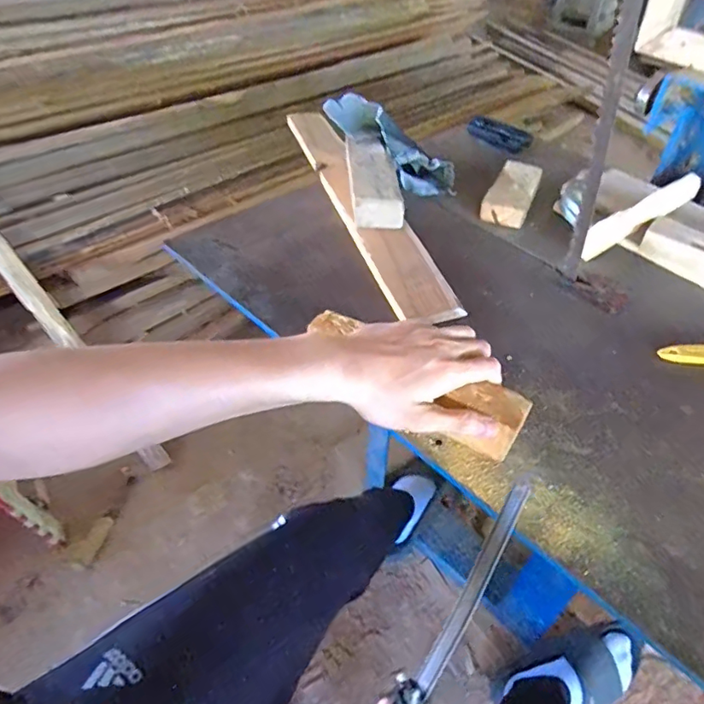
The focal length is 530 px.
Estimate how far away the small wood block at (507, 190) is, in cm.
75.2
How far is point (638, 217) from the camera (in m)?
0.672
